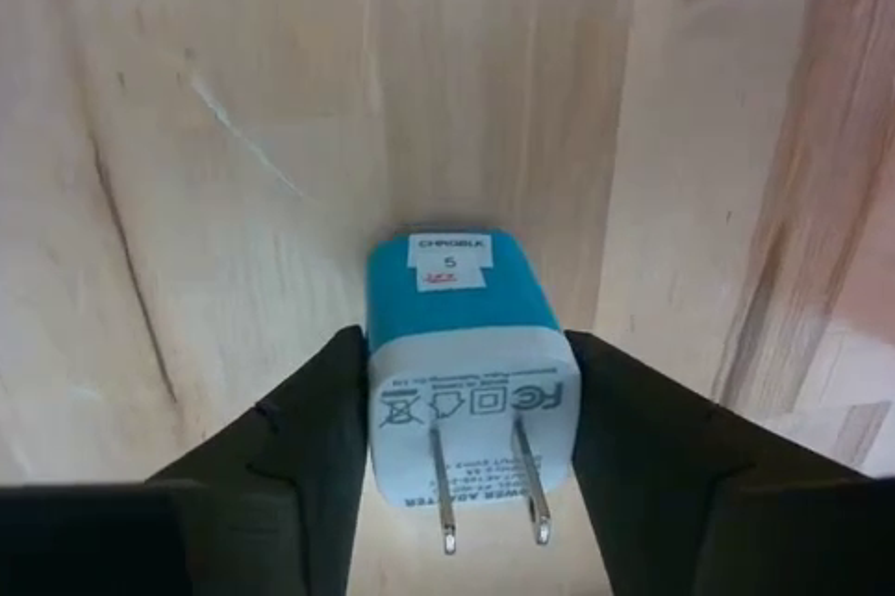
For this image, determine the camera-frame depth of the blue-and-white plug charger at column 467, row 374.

About 8.9 centimetres.

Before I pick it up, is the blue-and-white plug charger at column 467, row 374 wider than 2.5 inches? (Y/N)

N.

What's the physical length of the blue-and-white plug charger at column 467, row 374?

About 4.8 centimetres.

